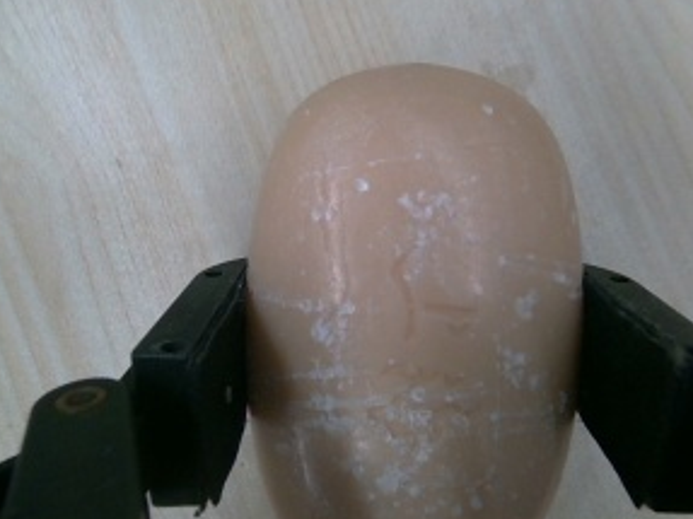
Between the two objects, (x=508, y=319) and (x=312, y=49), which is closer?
(x=508, y=319)

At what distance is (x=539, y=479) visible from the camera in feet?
0.26

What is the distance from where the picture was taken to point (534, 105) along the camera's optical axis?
12.2 cm

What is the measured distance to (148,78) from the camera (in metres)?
0.12

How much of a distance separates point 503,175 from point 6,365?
4.66 inches

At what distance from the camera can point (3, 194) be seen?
12.1 cm

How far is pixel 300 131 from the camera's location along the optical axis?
0.271 feet

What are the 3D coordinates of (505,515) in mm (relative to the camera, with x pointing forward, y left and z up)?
(75, -23, -37)

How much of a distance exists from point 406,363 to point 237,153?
0.07 meters

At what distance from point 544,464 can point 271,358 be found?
44 mm

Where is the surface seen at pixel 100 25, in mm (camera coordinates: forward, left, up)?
(119, 56, 53)

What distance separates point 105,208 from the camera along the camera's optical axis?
0.399 feet

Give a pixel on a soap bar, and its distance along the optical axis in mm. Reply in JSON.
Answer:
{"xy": [414, 302], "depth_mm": 73}

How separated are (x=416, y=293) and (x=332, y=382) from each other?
0.02 meters

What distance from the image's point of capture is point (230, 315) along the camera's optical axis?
7.9 centimetres

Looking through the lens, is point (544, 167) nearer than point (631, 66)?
Yes

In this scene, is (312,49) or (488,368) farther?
(312,49)

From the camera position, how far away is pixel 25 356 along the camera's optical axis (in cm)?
12.3
